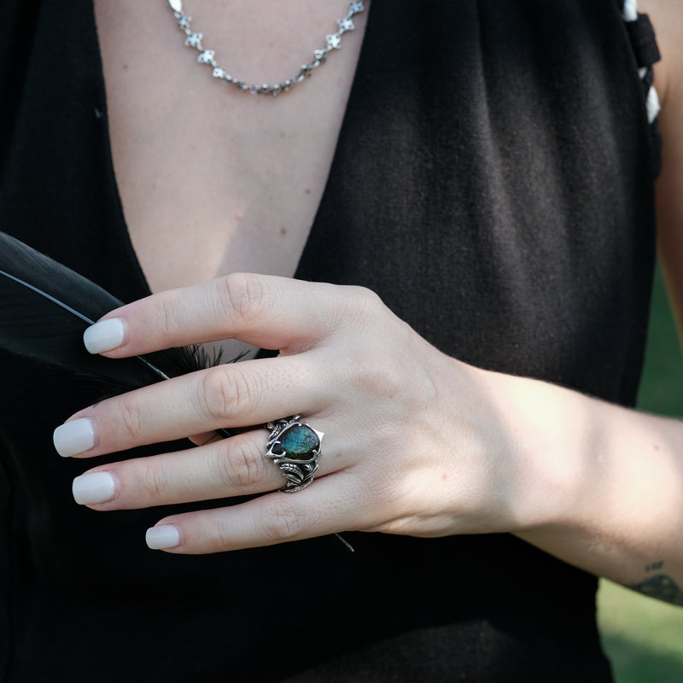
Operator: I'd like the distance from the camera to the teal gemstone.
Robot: 39 cm
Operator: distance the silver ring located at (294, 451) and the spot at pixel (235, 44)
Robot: 21 cm
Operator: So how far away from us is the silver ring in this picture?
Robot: 39 cm
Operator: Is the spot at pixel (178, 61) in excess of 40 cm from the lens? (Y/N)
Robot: Y
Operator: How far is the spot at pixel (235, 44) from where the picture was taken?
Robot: 50 cm
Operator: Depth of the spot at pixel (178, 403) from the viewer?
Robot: 39 cm
